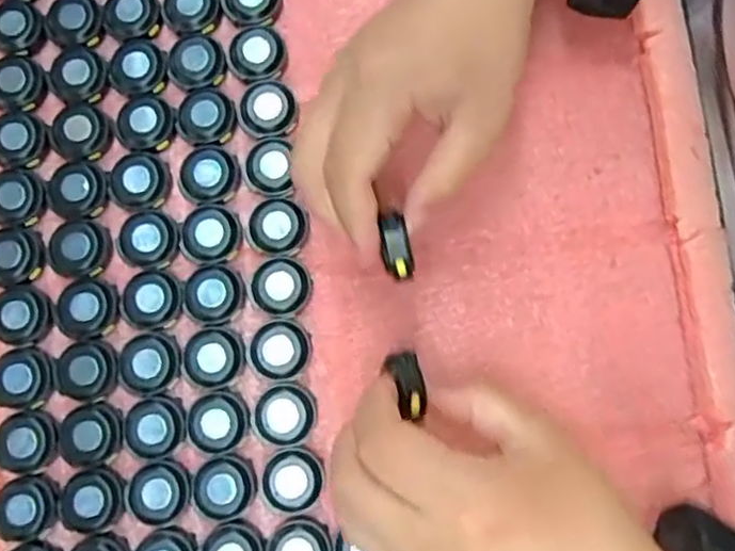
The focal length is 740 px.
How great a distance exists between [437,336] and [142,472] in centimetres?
15.6

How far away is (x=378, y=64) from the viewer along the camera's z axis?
272mm

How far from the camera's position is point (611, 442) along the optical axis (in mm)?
355

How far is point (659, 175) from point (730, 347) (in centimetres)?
8.8

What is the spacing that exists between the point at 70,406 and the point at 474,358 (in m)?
0.197

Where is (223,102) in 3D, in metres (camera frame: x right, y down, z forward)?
(-0.074, -0.089, 0.373)

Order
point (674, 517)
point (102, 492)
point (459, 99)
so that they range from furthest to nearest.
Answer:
point (102, 492), point (674, 517), point (459, 99)

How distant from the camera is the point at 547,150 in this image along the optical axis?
1.212 ft

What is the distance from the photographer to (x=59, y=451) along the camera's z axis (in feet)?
1.195

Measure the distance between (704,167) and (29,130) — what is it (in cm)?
33.5

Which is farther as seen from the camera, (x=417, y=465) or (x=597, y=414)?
(x=597, y=414)

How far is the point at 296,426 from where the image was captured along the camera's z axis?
13.92 inches

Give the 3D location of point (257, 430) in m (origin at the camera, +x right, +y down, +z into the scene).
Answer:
(-0.052, 0.072, 0.355)

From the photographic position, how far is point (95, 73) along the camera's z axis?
0.379m

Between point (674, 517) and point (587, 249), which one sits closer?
point (674, 517)

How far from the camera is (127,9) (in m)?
0.378

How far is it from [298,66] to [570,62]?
0.469ft

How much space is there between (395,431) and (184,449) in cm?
14.0

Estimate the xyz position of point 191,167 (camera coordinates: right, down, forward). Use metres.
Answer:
(-0.089, -0.055, 0.369)

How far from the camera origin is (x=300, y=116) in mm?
377

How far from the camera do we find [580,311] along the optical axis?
14.24 inches

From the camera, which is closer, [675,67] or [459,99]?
[459,99]

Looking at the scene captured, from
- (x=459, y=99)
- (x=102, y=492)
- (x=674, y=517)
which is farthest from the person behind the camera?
(x=102, y=492)
